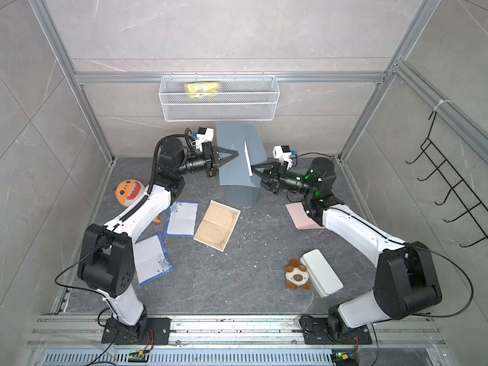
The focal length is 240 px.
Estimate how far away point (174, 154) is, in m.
0.619
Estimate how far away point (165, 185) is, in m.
0.632
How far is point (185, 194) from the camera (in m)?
1.094
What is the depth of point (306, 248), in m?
0.942
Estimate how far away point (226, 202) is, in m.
1.054
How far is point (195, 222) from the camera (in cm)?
99.2
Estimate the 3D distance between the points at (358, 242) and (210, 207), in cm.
60.5
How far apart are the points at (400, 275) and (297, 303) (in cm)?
44.3
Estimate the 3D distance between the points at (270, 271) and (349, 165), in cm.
73.8
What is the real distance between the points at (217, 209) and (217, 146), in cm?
36.8
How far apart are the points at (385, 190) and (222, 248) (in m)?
0.709
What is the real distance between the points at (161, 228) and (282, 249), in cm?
47.7
